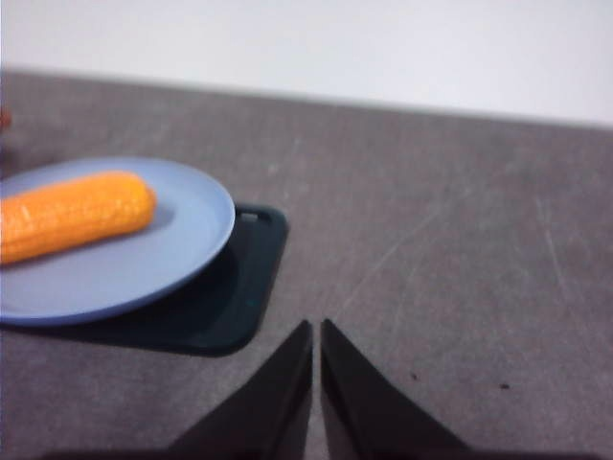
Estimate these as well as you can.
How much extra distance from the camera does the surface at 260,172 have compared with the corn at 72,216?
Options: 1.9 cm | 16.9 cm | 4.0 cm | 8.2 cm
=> 16.9 cm
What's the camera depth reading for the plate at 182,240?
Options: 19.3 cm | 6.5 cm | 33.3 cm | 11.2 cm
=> 33.3 cm
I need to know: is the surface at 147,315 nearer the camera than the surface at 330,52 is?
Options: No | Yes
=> Yes
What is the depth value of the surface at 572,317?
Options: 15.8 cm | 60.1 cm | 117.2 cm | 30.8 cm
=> 30.8 cm
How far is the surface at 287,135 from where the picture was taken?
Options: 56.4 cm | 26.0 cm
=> 56.4 cm
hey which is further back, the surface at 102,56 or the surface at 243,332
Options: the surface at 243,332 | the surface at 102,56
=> the surface at 102,56
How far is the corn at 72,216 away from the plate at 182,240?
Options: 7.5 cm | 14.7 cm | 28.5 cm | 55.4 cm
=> 7.5 cm
